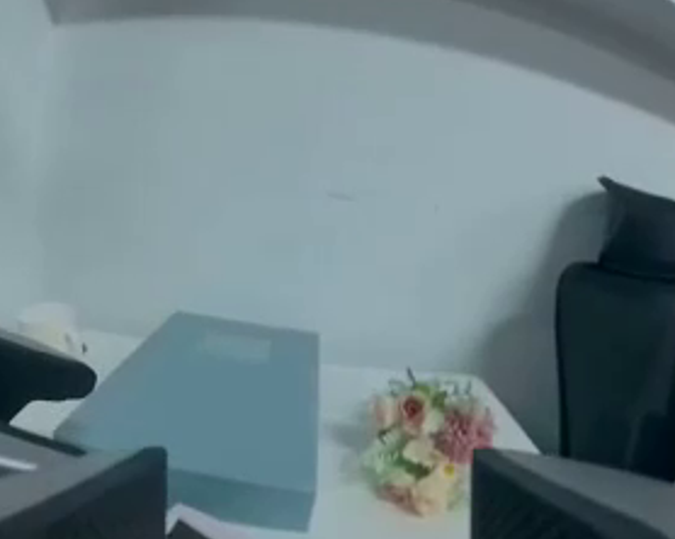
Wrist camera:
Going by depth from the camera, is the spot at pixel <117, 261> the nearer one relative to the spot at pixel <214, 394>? No
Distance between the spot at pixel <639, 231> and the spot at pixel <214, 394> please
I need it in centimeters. 73.8
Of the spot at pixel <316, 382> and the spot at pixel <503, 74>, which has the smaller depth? spot at pixel <316, 382>
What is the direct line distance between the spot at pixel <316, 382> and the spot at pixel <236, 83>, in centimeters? 49.1
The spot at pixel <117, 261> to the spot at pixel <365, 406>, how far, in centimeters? 50.3
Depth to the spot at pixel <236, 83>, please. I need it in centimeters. 56.1
